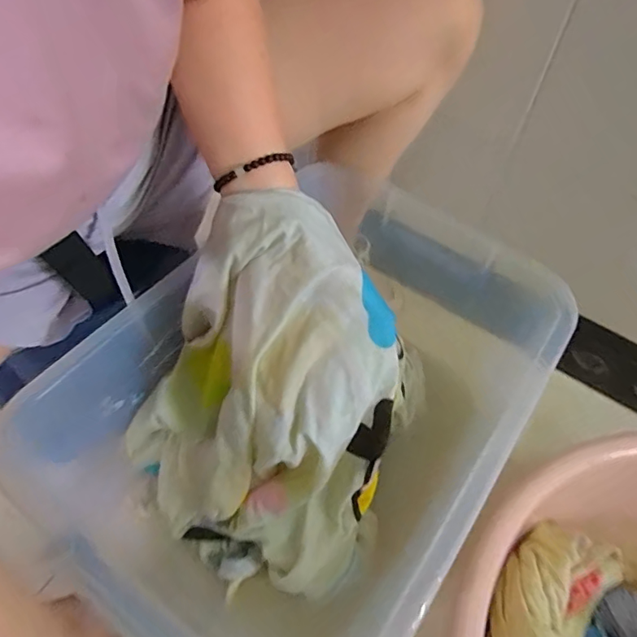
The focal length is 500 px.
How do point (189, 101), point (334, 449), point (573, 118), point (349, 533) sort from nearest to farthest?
point (189, 101) < point (334, 449) < point (349, 533) < point (573, 118)

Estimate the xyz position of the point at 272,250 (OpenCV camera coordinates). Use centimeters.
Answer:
(-3.4, -5.0, 36.8)

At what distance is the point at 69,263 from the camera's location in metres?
0.399

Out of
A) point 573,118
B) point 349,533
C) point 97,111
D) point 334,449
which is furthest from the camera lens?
point 573,118

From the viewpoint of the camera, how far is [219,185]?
394mm

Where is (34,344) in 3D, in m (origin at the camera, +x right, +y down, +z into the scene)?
(-0.248, 0.023, 0.444)

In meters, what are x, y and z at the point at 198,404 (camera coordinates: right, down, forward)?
(-0.123, 0.088, 0.513)

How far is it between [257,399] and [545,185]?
53.0cm

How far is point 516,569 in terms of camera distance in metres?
0.543

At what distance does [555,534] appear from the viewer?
0.572 meters

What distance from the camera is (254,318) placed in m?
0.381

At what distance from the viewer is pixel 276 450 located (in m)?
0.416

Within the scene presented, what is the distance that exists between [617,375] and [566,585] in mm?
345

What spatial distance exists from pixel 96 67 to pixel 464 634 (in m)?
0.517

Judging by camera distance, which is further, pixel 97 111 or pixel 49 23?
pixel 97 111

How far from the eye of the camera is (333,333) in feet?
1.269

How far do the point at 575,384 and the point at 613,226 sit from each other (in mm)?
277

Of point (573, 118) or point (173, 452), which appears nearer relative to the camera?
point (173, 452)

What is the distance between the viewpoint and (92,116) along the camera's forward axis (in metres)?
0.251

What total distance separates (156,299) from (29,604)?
0.274 metres

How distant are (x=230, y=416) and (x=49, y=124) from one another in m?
0.276

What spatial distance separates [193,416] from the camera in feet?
1.673

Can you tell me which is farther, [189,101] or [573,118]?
[573,118]
